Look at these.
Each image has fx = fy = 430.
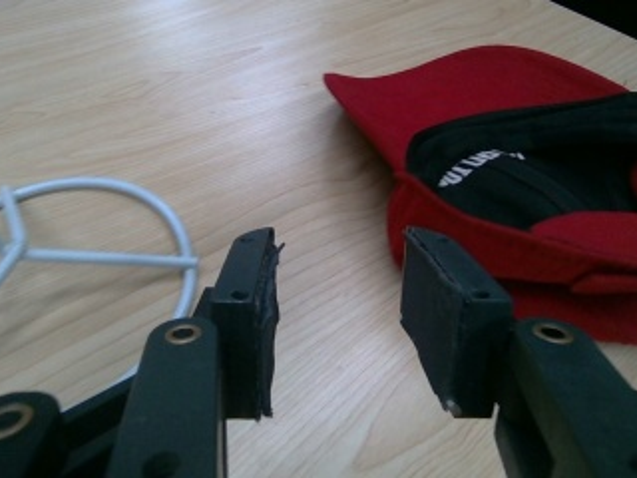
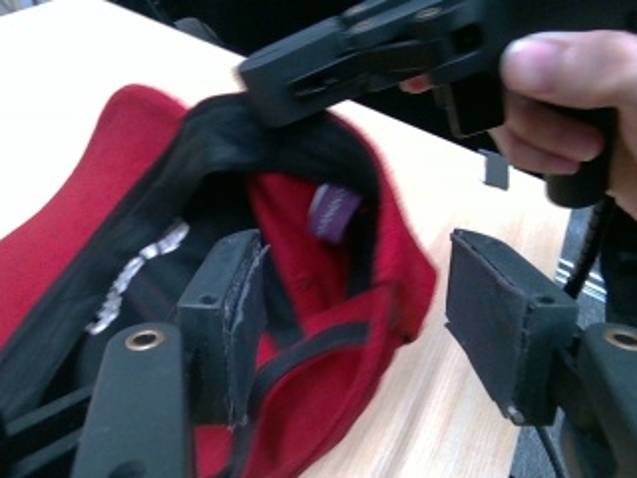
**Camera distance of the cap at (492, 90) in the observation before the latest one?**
Approximately 30.2 cm.

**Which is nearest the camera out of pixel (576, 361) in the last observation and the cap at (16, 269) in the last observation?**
Closer: pixel (576, 361) in the last observation

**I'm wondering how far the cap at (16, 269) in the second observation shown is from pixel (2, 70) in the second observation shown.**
Best guess: 25.3 cm.

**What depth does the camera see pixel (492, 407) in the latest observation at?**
Estimated at 24.3 cm.

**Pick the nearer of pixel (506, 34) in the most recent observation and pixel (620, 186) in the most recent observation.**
Pixel (506, 34) in the most recent observation is the nearer one.

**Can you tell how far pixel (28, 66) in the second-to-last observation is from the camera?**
Looks like 30.8 cm.

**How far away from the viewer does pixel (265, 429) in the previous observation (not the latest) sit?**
Approximately 17.0 cm.

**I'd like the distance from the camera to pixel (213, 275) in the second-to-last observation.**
The camera is 21.2 cm from pixel (213, 275) in the second-to-last observation.

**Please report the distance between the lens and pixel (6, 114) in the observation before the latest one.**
Depth: 27.2 cm.

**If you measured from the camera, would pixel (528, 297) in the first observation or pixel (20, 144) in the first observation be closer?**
The closer one is pixel (528, 297) in the first observation.

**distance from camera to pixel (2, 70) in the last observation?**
Around 39.4 cm.

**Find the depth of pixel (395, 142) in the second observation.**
It's roughly 40.3 cm from the lens.

